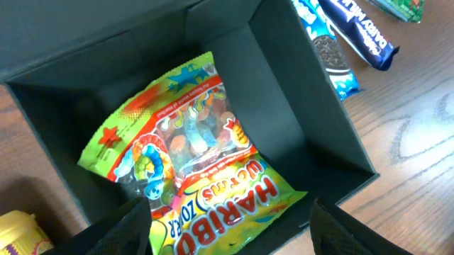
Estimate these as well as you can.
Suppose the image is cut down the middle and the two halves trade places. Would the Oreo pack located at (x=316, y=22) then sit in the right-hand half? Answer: no
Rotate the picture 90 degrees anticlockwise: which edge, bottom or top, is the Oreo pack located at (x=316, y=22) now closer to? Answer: top
